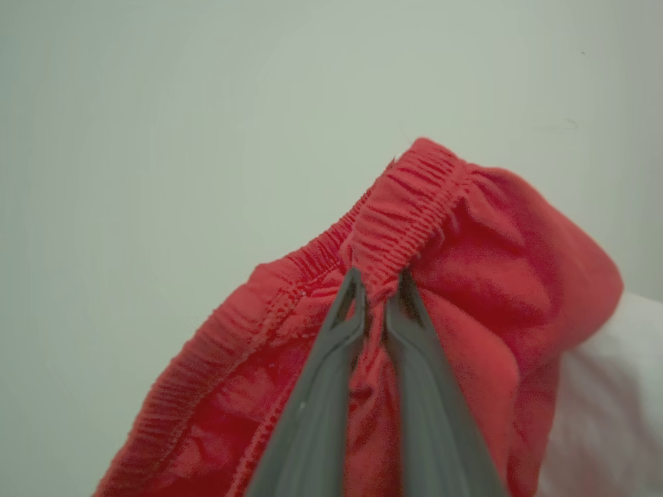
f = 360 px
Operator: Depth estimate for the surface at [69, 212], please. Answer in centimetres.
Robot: 41.0
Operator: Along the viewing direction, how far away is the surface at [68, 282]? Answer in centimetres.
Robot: 39.4
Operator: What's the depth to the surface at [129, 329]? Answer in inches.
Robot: 15.9
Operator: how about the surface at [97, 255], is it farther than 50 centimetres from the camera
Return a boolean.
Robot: false
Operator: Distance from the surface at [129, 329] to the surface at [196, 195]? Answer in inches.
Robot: 6.6
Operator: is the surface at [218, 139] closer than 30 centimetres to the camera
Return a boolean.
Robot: false
